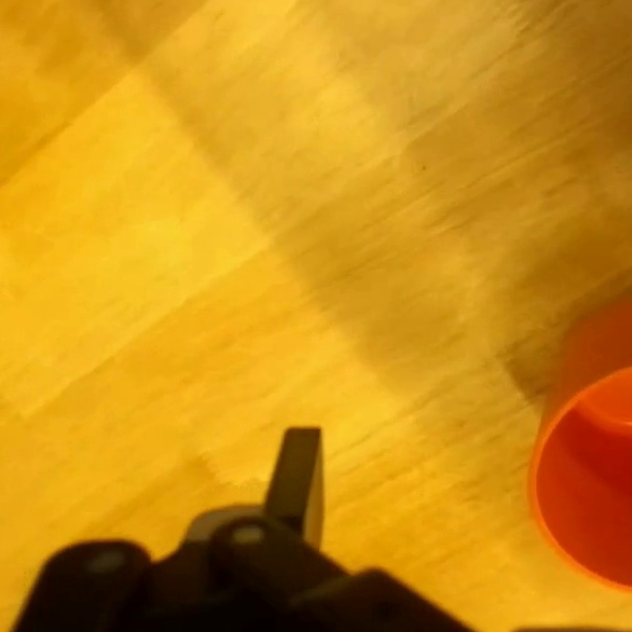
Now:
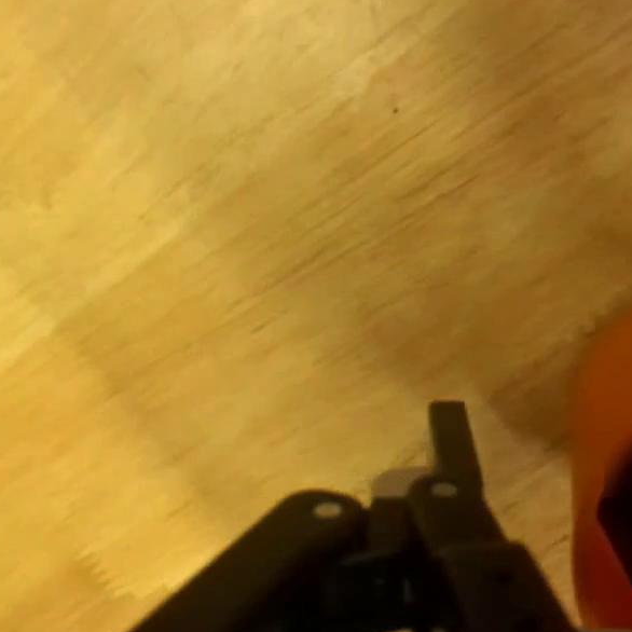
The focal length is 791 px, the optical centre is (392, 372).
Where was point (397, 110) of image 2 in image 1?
[424, 167]
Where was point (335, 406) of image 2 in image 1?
[376, 364]
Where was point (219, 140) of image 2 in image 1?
[301, 182]
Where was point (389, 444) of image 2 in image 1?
[411, 391]
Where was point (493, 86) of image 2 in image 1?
[491, 155]
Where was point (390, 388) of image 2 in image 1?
[414, 354]
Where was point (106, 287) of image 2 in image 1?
[220, 276]
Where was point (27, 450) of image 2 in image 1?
[164, 381]
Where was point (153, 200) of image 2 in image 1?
[254, 219]
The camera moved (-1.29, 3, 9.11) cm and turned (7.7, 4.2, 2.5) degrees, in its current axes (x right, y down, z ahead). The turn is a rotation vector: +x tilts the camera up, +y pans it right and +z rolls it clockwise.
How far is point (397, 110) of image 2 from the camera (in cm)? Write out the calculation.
Same point in image 1: (424, 167)
Lens distortion: small
Without the rotation = (424, 167) rotated by (-7.7, -4.2, -2.5) degrees = (359, 277)
Shift in y = 277 - 110 = 167 px
Pixels from centre = 277 - 372 = -95 px
Depth = (focal length · move down - pixels from centre · move ahead) / shift = (791 · 3 - (-95) · 9.11) / 167 = (2373 - (-865.45)) / 167 = 3238.45 / 167 = 19.4 cm
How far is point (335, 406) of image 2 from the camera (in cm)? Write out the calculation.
Same point in image 1: (376, 364)
Lens distortion: small
Without the rotation = (376, 364) rotated by (-7.7, -4.2, -2.5) degrees = (319, 473)
Shift in y = 473 - 406 = 67 px
Pixels from centre = 473 - 372 = 101 px
Depth = (focal length · move down - pixels from centre · move ahead) / shift = (791 · 3 - 101 · 9.11) / 67 = (2373 - 920.11) / 67 = 1452.89 / 67 = 21.7 cm
